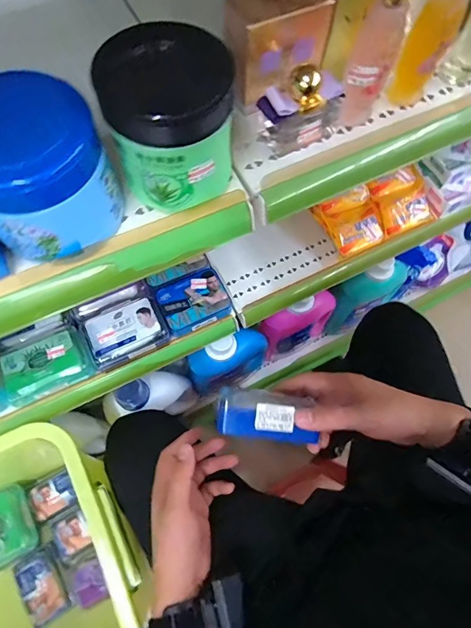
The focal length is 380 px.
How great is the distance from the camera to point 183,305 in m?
0.558

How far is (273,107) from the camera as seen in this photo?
0.319 meters

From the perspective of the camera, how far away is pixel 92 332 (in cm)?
53.9

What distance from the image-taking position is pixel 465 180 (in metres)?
0.675

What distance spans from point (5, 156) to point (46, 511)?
26.94 inches

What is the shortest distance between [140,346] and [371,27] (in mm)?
437

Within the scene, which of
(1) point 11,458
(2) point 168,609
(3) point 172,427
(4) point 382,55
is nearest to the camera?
(4) point 382,55

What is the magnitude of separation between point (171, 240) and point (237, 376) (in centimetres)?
58.2

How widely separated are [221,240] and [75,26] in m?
0.367

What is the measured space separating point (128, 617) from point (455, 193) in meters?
0.802

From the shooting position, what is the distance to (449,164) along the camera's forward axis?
2.187 ft

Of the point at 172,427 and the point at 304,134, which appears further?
the point at 172,427

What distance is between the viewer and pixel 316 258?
65.1 cm

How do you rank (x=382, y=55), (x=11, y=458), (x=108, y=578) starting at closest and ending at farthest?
(x=382, y=55)
(x=108, y=578)
(x=11, y=458)

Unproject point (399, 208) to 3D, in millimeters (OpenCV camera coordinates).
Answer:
(277, -176, 645)

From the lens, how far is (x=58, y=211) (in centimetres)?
26.3

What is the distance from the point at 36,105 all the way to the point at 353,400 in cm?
37.7

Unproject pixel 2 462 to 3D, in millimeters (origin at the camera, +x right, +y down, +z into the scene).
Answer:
(-441, 283, 711)

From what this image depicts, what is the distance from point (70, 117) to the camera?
253 mm

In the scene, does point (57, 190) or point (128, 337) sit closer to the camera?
point (57, 190)

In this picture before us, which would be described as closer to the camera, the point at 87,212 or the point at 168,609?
the point at 87,212

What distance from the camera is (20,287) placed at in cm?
29.5

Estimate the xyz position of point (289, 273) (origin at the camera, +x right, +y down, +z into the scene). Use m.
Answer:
(0.090, -0.066, 0.635)
